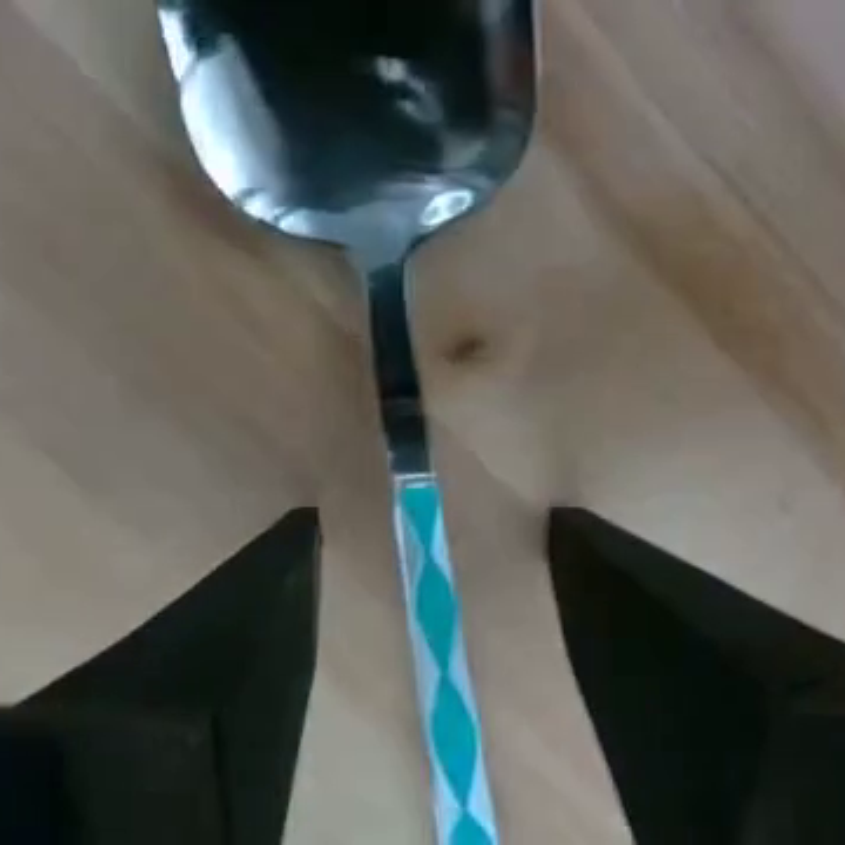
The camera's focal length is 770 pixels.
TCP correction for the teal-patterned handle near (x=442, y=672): Left: 0.002 meters and down: 0.019 meters.
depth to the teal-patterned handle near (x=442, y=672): 0.113 meters.
